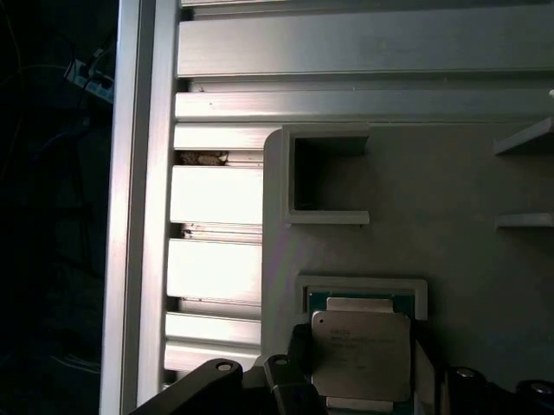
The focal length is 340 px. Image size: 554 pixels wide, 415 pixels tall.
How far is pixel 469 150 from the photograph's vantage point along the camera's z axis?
149 millimetres

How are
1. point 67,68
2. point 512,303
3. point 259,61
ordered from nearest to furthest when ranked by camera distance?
point 512,303 → point 259,61 → point 67,68

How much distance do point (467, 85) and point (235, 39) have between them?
4.73 inches

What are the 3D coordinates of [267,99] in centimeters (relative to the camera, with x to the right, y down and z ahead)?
(-0.5, -6.0, 18.1)

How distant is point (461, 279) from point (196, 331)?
5.46 inches

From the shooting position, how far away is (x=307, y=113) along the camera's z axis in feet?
0.578

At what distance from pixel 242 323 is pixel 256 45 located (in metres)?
0.152

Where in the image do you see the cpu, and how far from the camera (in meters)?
[359, 347], 0.144 meters

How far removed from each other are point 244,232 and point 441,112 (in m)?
0.114

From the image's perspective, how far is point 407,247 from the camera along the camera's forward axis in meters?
0.154

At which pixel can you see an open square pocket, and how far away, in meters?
(325, 178), 0.165 meters

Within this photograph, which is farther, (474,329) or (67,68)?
(67,68)

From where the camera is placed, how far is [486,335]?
0.145m

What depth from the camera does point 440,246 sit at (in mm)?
151

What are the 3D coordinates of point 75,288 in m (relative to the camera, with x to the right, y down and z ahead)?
(-0.661, 0.246, 1.124)

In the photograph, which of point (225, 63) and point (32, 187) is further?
point (32, 187)

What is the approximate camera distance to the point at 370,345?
14.3cm

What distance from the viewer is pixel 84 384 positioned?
1.099m

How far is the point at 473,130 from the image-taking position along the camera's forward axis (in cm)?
14.9
